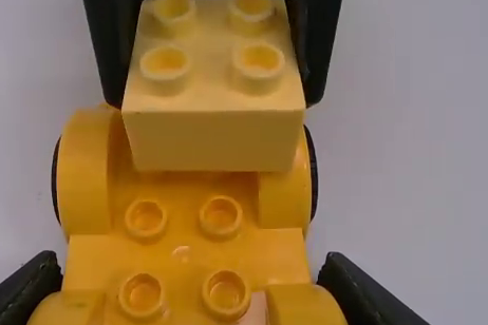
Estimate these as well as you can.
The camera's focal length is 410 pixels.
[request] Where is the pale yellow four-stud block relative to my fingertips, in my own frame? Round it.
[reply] 0 cm right, 4 cm up, 0 cm forward.
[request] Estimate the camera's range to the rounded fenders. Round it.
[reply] Around 9 cm.
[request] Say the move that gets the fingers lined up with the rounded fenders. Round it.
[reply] 2 cm left, 2 cm up.
